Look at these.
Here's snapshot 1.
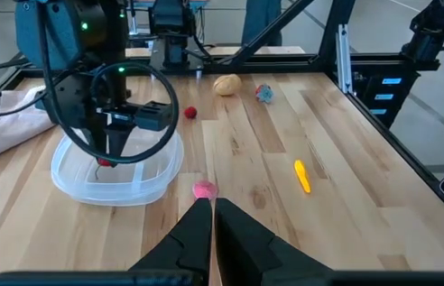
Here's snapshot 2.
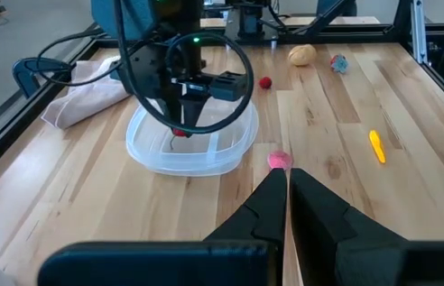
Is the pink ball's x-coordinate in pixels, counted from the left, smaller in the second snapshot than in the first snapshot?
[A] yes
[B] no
[B] no
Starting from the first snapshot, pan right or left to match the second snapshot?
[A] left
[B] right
[A] left
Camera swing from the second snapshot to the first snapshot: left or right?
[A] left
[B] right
[B] right
